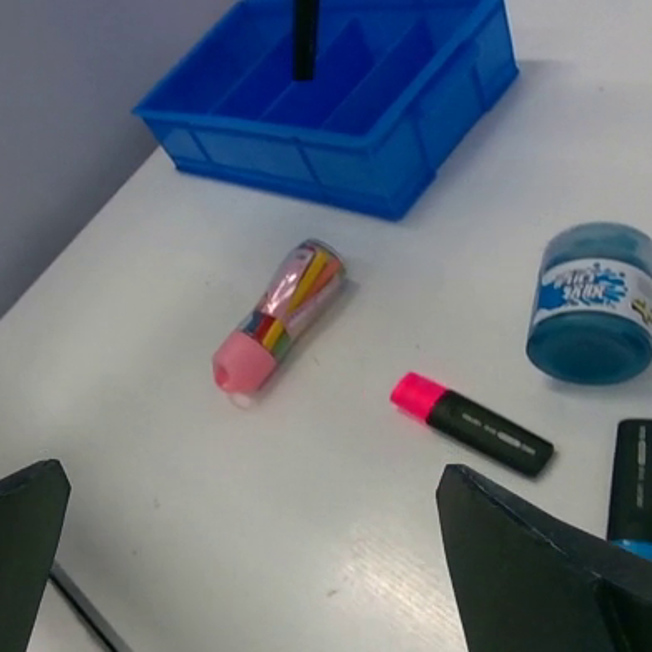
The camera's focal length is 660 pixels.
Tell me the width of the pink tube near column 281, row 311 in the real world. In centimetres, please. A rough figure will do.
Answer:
That'd be about 4 cm.
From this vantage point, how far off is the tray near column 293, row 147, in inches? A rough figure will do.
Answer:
About 22 in from the camera.
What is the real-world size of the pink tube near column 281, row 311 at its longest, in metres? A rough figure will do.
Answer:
Probably 0.13 m.
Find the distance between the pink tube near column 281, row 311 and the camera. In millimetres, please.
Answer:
Maybe 489 mm.
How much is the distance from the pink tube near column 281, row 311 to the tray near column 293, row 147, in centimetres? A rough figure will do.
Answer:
Roughly 16 cm in a straight line.
